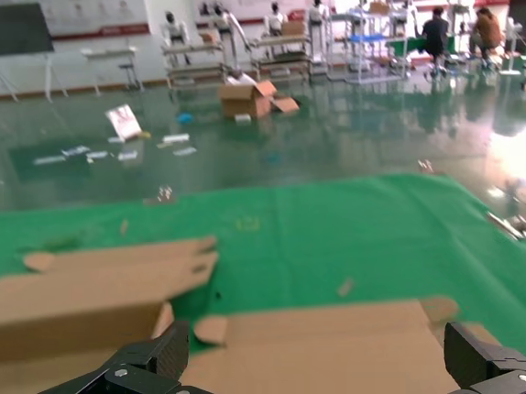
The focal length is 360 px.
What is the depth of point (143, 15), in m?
6.016
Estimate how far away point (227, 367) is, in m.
0.360
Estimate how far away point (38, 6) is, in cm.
575.6
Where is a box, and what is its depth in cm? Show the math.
Pixel: (241, 100)
Edge pixels: (222, 103), (271, 97)
Apparent size = √((271 - 222)² + (103 - 97)²) = 49 px
Real size ≈ 62.1 cm
Distance from the camera = focal length × real size / apparent size = 360 × 62.1 / 49 = 456.2 cm
